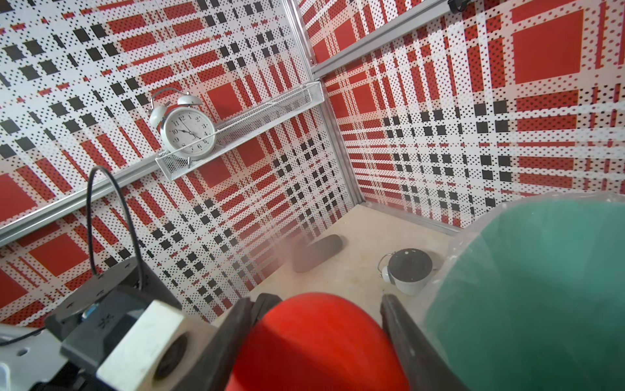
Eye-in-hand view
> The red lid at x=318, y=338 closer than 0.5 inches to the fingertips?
no
